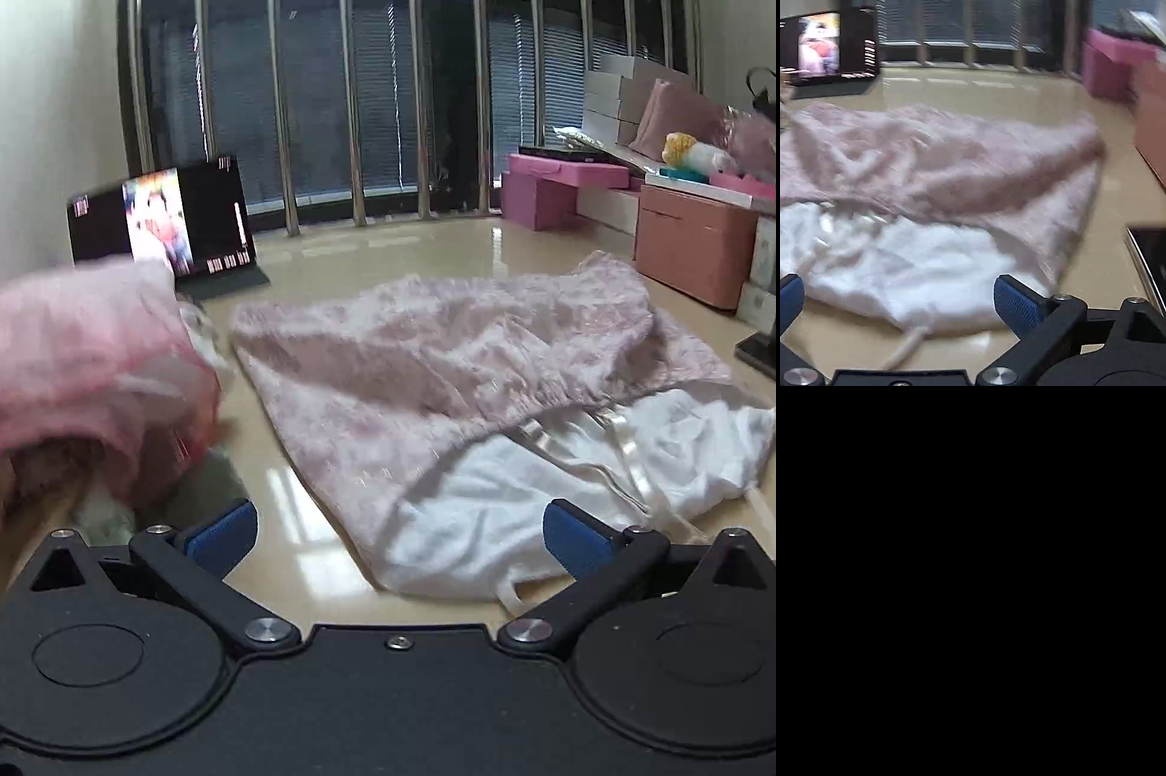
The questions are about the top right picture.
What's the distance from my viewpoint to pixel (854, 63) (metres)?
0.746 metres
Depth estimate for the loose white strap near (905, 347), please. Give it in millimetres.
178 millimetres
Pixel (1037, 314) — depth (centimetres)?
9.8 centimetres
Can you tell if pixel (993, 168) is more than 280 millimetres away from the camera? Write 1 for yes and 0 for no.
1
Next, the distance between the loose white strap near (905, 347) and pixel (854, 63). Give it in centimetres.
73.8 centimetres
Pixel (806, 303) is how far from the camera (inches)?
7.8 inches
